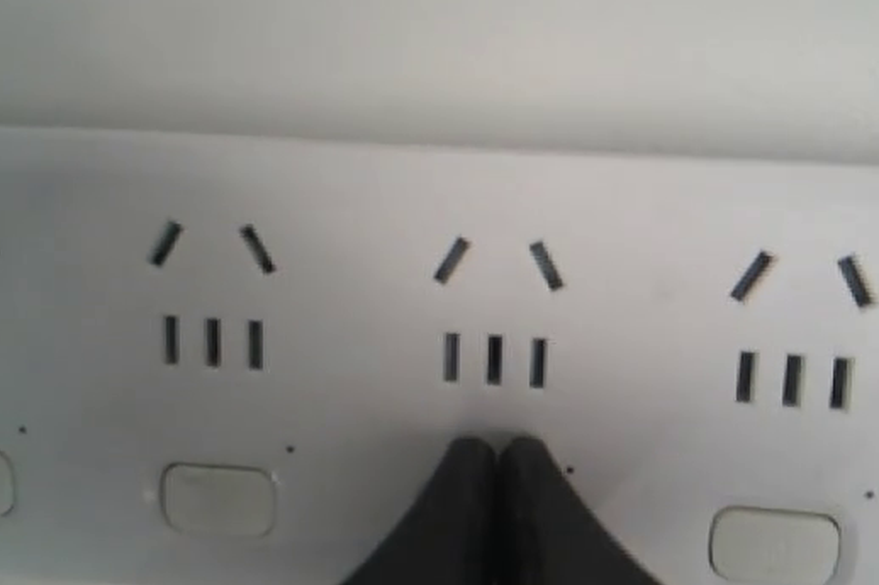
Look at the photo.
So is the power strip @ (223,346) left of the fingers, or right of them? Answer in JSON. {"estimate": "left"}
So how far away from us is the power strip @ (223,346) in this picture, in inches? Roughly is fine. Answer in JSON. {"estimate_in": 5}
